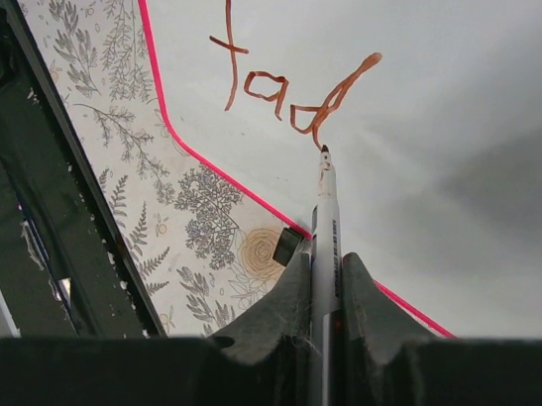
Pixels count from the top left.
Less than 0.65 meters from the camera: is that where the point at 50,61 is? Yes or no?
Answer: yes
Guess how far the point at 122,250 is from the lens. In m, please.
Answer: 0.378 meters
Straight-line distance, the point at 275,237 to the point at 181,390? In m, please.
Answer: 0.291 meters
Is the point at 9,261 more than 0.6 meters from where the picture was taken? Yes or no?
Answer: no
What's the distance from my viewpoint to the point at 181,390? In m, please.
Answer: 0.033 meters
